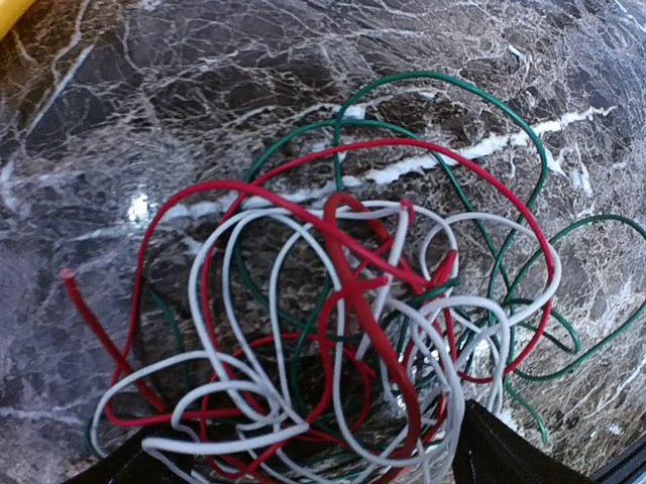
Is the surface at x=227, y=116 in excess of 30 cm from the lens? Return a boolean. false
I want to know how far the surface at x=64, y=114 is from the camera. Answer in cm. 10.0 cm
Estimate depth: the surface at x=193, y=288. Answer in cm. 10.5 cm
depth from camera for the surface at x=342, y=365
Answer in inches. 4.6 in
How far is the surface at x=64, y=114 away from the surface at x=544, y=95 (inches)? 8.2 in
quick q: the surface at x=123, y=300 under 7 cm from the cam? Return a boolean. false
